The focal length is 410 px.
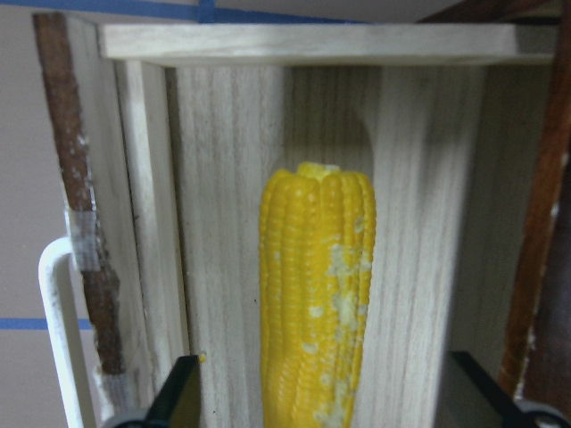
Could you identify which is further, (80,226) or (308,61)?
(308,61)

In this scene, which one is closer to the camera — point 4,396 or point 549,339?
point 549,339

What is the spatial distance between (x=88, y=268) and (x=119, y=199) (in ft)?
0.089

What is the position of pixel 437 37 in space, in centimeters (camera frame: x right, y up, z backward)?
(5.1, 6.1, -14.1)

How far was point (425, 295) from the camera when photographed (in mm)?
241

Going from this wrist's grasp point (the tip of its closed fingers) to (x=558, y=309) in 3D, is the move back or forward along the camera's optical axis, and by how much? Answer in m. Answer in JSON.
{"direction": "back", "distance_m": 0.029}

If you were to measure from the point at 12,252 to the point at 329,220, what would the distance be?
0.275 metres

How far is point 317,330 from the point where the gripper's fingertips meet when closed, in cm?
1.4

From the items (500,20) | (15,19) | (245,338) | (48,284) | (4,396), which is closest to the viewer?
(500,20)

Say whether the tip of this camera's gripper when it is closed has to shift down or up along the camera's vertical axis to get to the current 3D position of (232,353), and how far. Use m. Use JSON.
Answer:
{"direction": "down", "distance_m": 0.024}

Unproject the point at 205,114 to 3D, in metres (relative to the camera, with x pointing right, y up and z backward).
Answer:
(-0.040, 0.049, -0.201)

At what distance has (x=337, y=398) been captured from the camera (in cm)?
18.1

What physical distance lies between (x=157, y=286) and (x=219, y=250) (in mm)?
52

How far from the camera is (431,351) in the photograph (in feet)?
0.828

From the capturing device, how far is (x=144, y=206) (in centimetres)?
16.4

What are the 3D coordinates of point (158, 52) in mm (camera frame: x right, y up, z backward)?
(-43, 55, -139)

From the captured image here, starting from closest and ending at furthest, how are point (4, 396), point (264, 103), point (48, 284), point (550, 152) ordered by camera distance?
point (550, 152) < point (48, 284) < point (264, 103) < point (4, 396)

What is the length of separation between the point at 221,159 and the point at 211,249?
0.049 m

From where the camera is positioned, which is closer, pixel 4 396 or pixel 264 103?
pixel 264 103

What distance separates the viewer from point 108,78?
5.54 inches

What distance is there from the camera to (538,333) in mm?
134

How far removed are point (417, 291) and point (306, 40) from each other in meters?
0.160

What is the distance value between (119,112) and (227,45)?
47 millimetres

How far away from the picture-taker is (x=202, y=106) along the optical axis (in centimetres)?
19.9

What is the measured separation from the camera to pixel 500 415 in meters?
0.110

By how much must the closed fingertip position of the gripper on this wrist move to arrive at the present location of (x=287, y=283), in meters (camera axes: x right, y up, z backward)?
(-0.012, 0.030, -0.009)

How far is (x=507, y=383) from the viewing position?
14.5 centimetres
